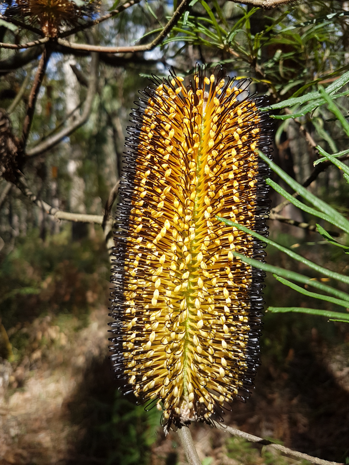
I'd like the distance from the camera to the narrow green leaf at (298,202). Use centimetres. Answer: about 18.8 centimetres
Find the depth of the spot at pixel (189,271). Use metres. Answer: about 0.266 metres
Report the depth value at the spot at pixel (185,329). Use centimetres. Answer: about 26.4 centimetres
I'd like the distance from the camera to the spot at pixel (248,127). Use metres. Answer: about 0.272 metres
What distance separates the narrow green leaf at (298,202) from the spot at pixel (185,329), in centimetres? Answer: about 12.0 centimetres
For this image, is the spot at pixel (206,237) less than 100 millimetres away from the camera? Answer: no
